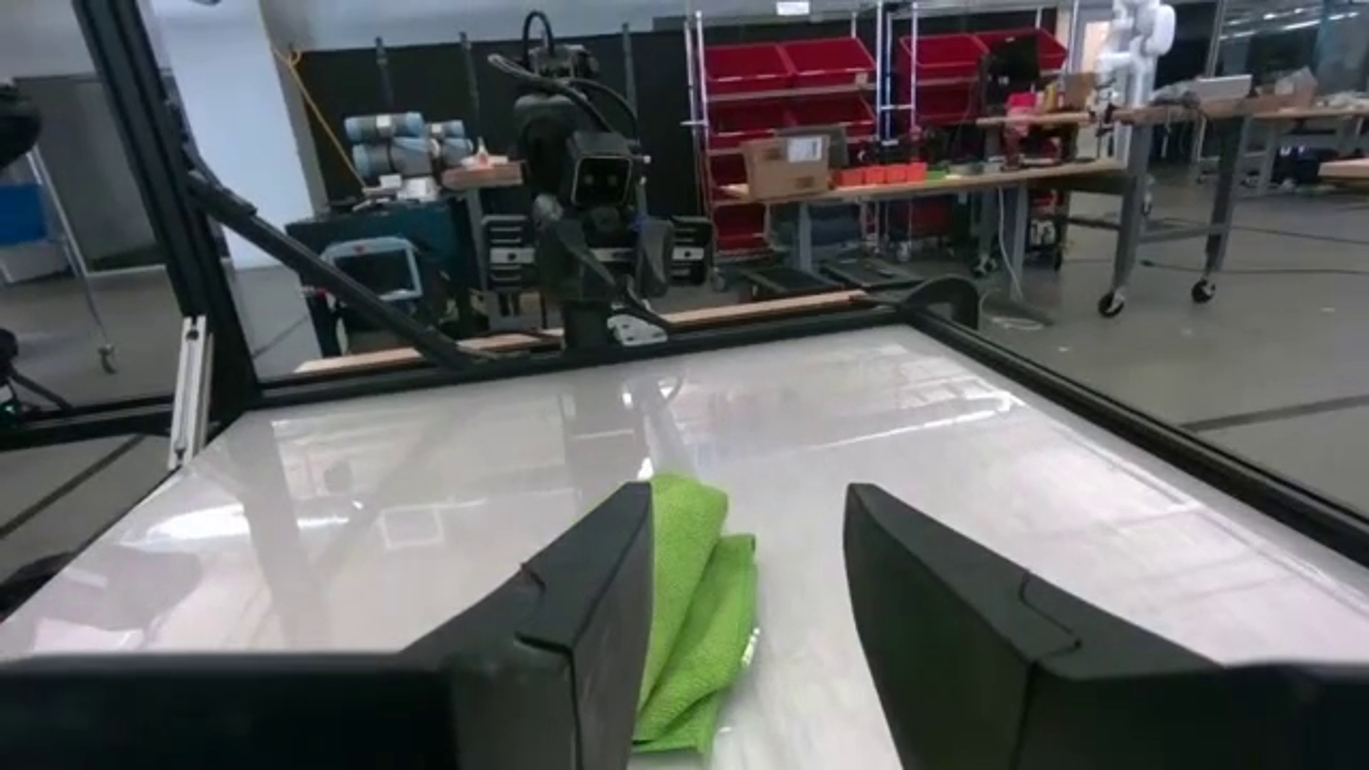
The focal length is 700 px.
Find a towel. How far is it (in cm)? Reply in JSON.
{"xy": [677, 719], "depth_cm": 29.9}
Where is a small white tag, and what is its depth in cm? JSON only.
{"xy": [805, 148], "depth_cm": 267.4}
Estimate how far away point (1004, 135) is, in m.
3.157
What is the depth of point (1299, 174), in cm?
475.6
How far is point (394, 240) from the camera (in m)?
2.292
